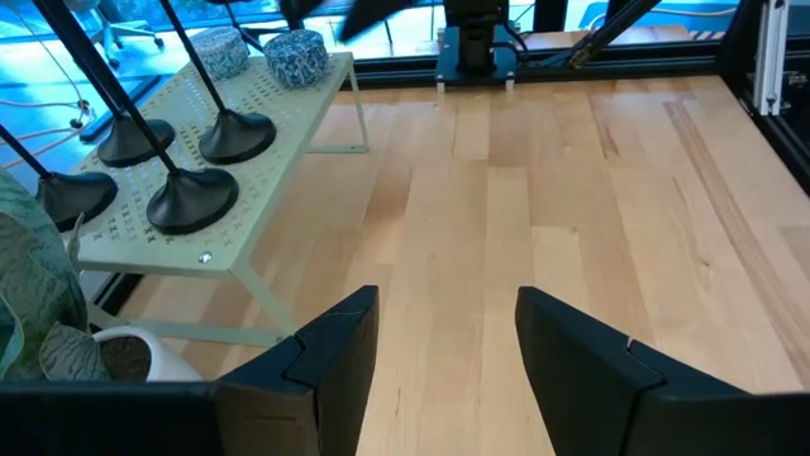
- What planar nudge makes the fingers point straight at the black candle stick holder at [241, 134]?
- 15.7 cm left and 1.4 cm up to line up with the black candle stick holder at [241, 134].
- Project the fingertip-to-black candle stick holder at [241, 134] vector onto the approach axis: how long is it?
- 26.6 cm.
- Ignoring left-right and up-down, how far ahead of the fingers along the approach axis is the stand holder at [71, 195]?
- 21.5 cm along the approach axis.
